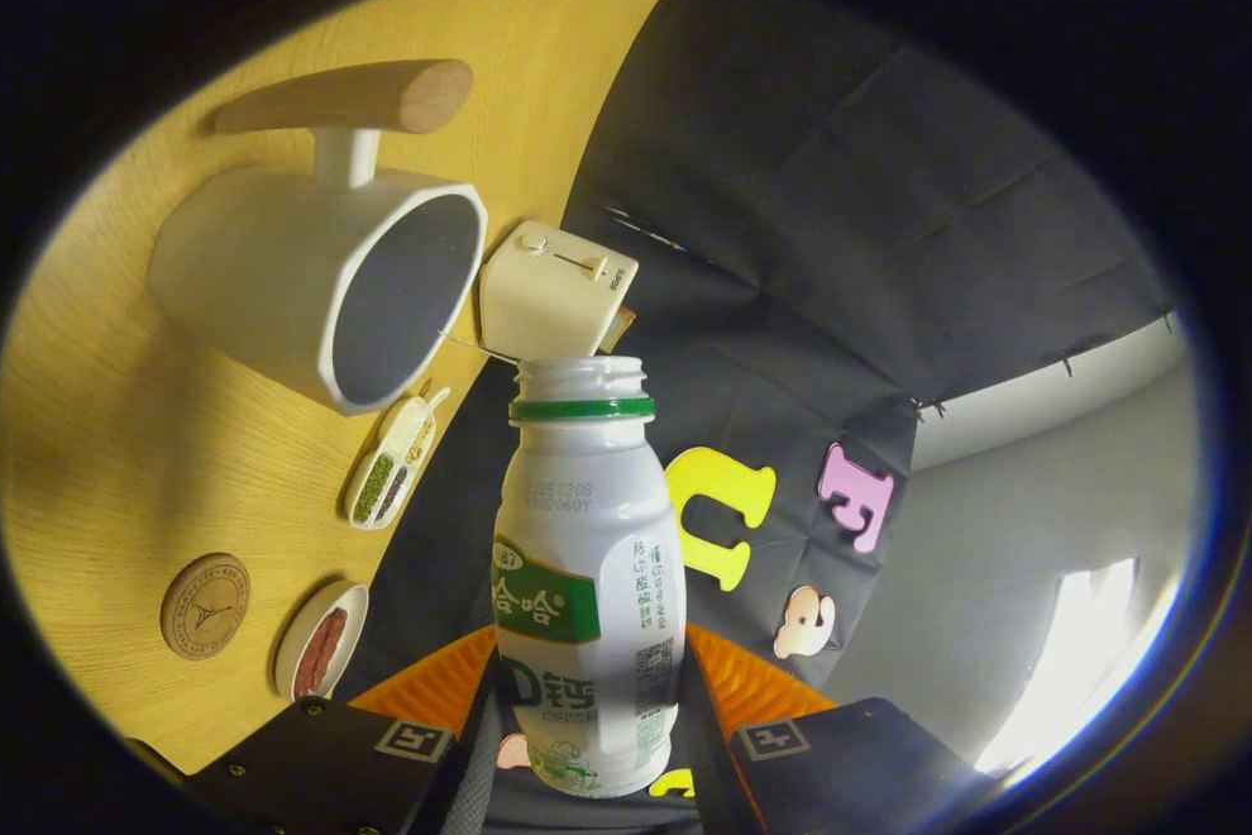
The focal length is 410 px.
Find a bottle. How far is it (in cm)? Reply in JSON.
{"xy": [586, 576], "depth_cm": 9.4}
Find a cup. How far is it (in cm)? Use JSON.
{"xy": [311, 272], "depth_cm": 6.7}
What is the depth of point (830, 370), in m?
1.07
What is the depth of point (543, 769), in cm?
11.7
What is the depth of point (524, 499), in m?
0.10
